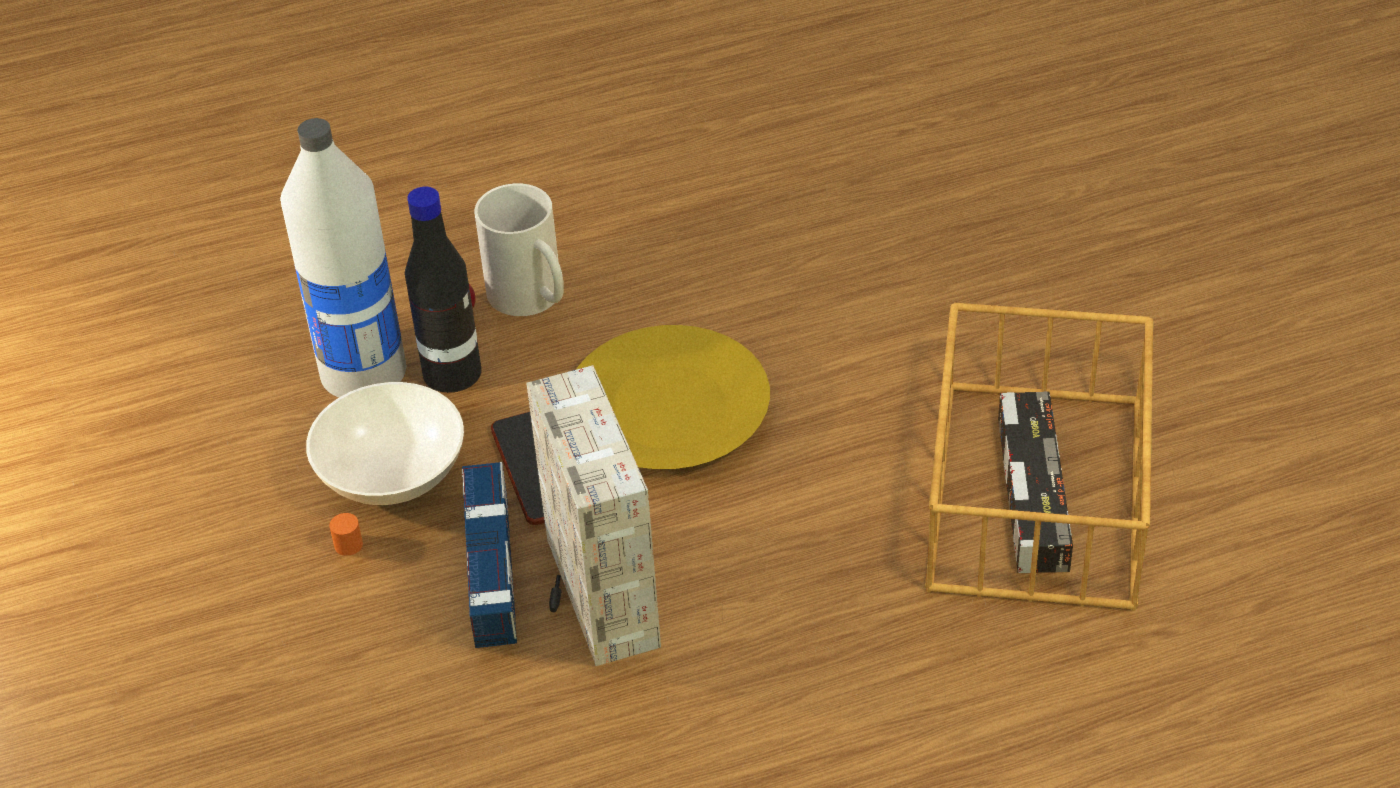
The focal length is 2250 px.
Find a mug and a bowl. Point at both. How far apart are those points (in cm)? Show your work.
Mug: pixel (518, 249), depth ≈ 227.5 cm
Bowl: pixel (385, 442), depth ≈ 221.1 cm
Difference in the image plane ≈ 23.1 cm
Depth difference = 227.5 - 221.1 = 6.4 cm
Total distance = sqrt(difference in the image plane^2 + depth difference^2) = sqrt(23.1^2 + 6.4^2) = 24.0 cm
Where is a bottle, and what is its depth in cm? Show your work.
Location: (440, 300)
Edges: (408, 294), (468, 284)
Size in the image = sqrt((468 - 408)^2 + (294 - 284)^2) = 61 px
True size ≈ 5.8 cm
Distance from the camera = focal length * true size / size in the image = 2250 * 5.8 / 61 = 213.9 cm
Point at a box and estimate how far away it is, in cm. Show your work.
Location: (595, 514)
Edges: (577, 369), (616, 659)
Size in the image = sqrt((616 - 577)^2 + (659 - 369)^2) = 293 px
True size ≈ 26.2 cm
Distance from the camera = focal length * true size / size in the image = 2250 * 26.2 / 293 = 201.2 cm
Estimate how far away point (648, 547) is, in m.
1.923
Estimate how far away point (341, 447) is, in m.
2.194
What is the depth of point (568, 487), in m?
1.882
